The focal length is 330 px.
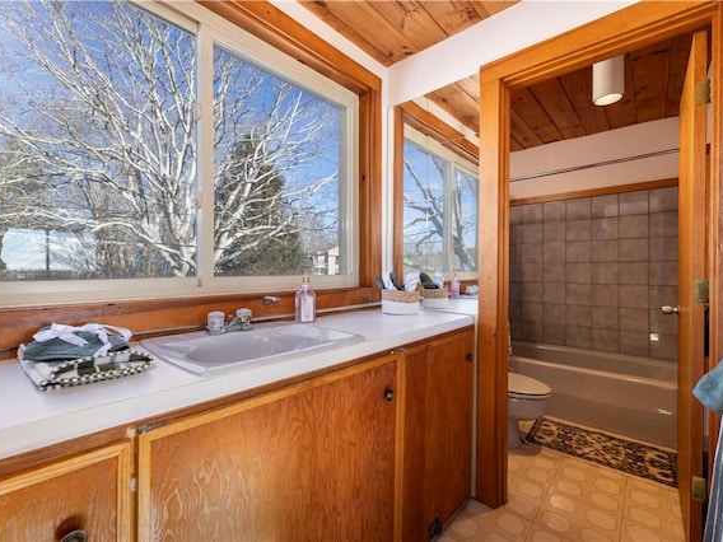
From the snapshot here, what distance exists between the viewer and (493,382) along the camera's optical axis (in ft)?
4.92

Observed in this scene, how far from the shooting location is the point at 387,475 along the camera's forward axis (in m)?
1.08

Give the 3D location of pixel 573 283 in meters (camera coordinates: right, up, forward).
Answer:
(1.87, -0.11, 2.84)

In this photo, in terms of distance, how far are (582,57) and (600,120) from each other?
1591mm

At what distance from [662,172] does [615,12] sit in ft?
6.17

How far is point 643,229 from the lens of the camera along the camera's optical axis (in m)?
2.52

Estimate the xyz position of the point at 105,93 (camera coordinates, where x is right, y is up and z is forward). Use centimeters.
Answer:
(-83, 57, 110)

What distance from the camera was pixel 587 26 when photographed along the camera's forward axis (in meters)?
1.23

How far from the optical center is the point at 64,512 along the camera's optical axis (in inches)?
21.2

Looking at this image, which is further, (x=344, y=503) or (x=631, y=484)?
(x=631, y=484)

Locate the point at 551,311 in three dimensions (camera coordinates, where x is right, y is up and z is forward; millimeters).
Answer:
(1735, -365, 2940)

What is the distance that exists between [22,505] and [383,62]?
7.02 ft

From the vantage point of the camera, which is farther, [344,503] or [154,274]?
[154,274]

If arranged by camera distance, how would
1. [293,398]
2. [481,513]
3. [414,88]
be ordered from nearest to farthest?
[293,398] → [481,513] → [414,88]

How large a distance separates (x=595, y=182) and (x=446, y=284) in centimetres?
177

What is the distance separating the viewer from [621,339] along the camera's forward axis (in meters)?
2.58

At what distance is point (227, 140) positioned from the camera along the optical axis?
54.2 inches

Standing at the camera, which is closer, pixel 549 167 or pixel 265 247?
pixel 265 247

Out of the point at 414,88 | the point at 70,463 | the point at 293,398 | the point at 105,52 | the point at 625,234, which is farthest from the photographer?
the point at 625,234

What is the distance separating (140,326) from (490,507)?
1.64 metres

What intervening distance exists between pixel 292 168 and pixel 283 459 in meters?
1.24

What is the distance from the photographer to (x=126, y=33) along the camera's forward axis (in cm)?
115

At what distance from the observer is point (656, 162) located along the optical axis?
248 cm
